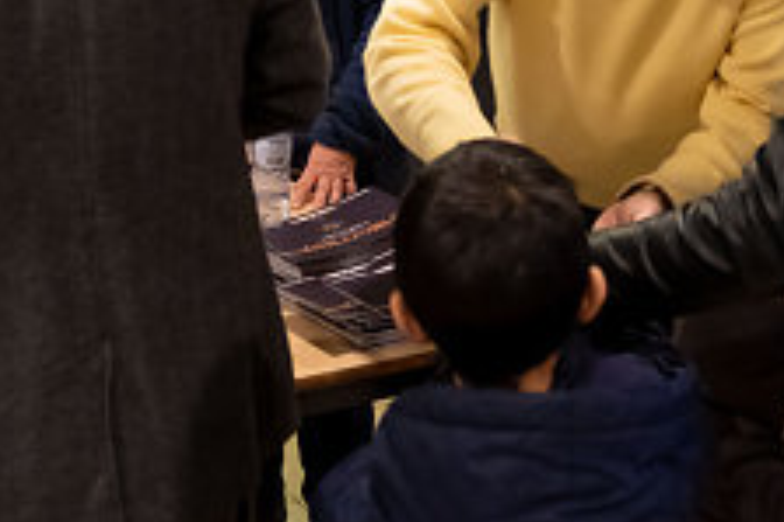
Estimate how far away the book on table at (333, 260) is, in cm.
218.4
